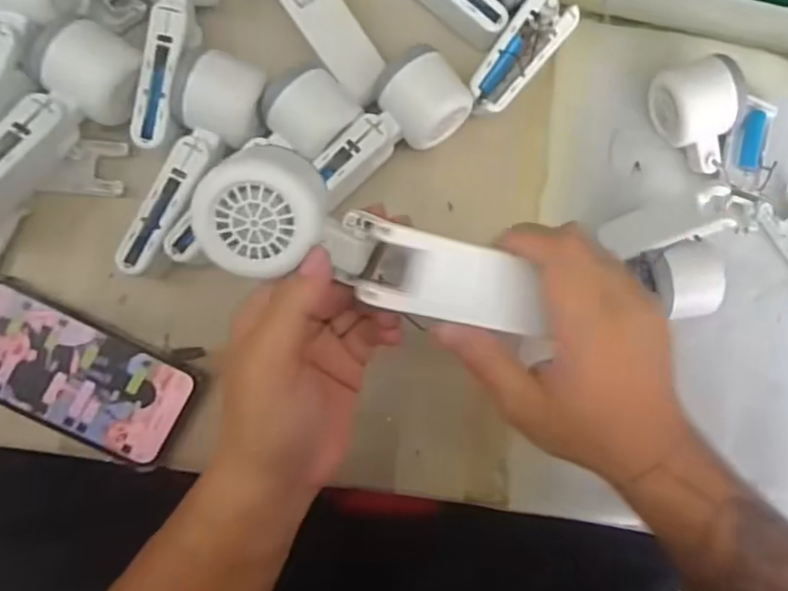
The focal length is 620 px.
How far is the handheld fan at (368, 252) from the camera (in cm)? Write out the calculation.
Opposite edges: (193, 197), (537, 279)
True size ≈ 17.3 cm
Size in pixels = sqrt((537 - 193)^2 + (279 - 197)^2) = 354 px
Depth = focal length * true size / size in pixels = 620 * 17.3 / 354 = 30.3 cm
